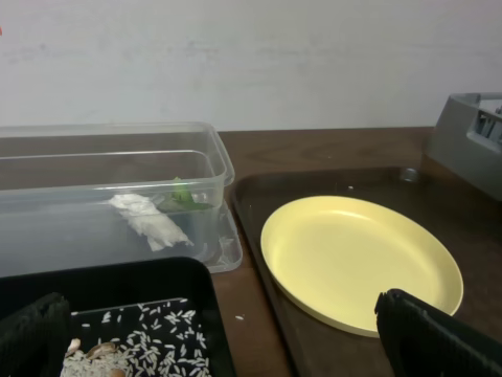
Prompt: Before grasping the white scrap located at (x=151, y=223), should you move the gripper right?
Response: Nope

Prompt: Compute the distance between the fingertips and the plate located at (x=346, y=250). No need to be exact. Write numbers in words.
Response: Thirty centimetres

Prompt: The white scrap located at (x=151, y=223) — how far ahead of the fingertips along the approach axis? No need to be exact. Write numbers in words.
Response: Eighteen centimetres

